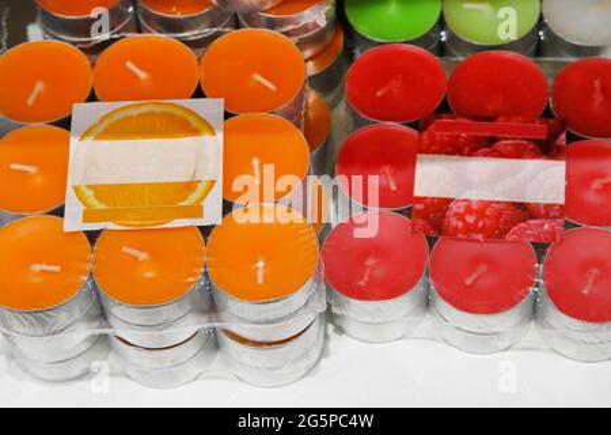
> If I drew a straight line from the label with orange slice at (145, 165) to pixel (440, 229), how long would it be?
Around 10.9 centimeters.
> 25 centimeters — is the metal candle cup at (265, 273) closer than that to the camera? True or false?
False.
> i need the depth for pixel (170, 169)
Around 47.7 centimeters.
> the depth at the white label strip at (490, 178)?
Around 48.4 centimeters.
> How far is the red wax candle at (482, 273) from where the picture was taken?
Around 47.6 centimeters.
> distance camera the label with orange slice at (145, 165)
Around 47.8 centimeters.
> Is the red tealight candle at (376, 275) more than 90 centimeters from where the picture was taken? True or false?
False.
